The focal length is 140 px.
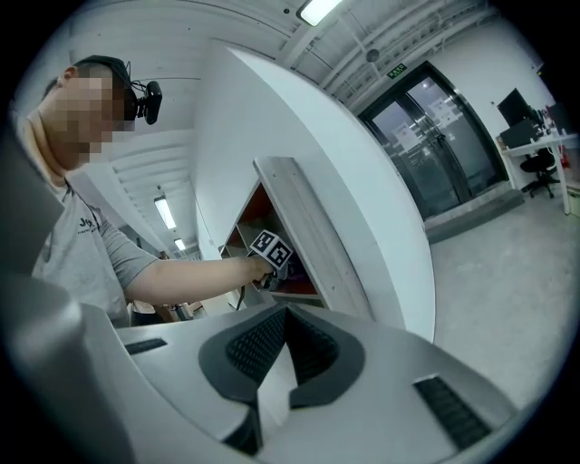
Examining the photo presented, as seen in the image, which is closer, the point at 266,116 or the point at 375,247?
the point at 375,247

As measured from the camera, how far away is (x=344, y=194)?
298 millimetres

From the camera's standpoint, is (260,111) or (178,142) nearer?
(260,111)

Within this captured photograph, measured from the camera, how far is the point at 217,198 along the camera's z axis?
99.8 cm

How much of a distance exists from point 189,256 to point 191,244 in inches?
25.30

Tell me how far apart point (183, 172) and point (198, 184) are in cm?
67.5

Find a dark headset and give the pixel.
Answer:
(140, 97)

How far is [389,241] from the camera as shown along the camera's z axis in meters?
0.323

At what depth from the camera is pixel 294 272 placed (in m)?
0.395

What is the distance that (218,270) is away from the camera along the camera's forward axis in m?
0.307

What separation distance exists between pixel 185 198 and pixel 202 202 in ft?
4.320

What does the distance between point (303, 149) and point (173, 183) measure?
253.8 cm

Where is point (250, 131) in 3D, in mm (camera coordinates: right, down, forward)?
(-159, -398, 465)

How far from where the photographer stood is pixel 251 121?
44.2 centimetres

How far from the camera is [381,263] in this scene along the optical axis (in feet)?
0.919

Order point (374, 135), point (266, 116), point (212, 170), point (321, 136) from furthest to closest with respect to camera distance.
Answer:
point (374, 135) > point (212, 170) > point (266, 116) > point (321, 136)

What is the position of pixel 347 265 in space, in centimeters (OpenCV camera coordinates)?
(14.2, 8.4, 32.0)

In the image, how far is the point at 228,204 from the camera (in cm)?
85.8
